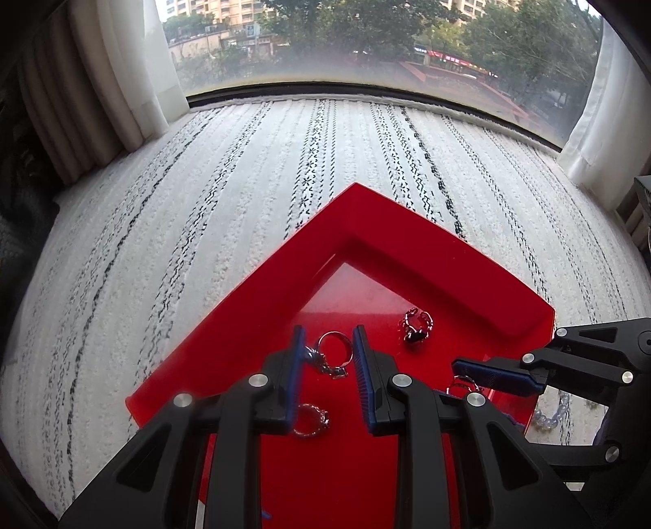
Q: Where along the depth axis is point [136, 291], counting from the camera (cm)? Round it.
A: 18
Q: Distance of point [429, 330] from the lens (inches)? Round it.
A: 6
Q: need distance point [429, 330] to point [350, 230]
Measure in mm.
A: 99
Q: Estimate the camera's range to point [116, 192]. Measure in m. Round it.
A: 0.26
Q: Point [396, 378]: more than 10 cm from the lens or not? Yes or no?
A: no
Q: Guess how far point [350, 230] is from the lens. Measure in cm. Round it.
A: 20
